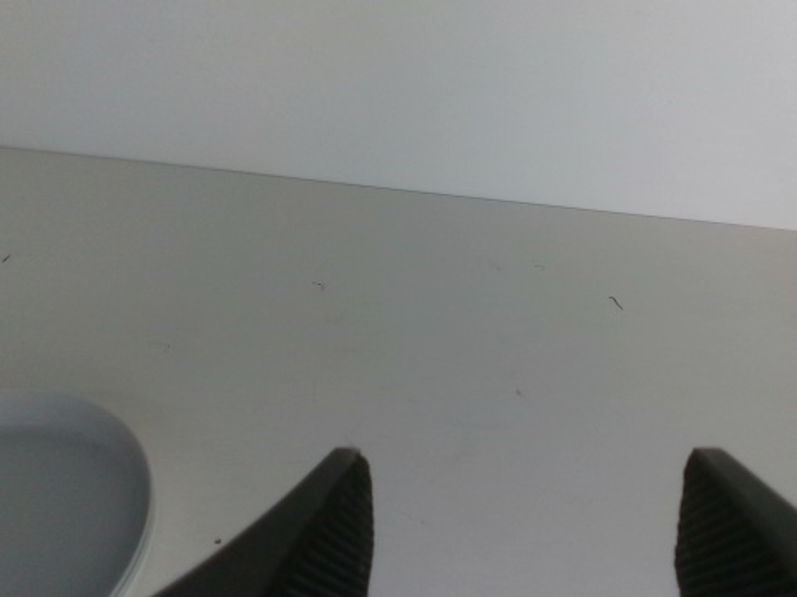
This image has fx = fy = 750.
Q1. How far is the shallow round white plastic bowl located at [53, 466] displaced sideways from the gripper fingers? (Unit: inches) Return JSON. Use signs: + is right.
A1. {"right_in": -9.4}

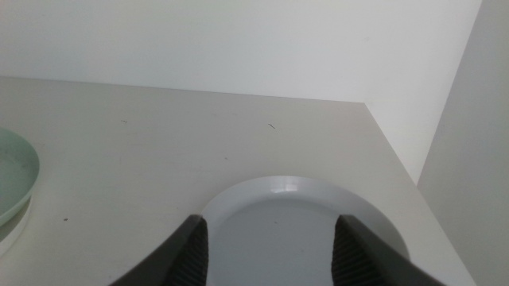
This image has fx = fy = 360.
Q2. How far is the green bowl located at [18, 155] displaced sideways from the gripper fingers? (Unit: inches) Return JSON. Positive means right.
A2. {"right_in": -10.3}

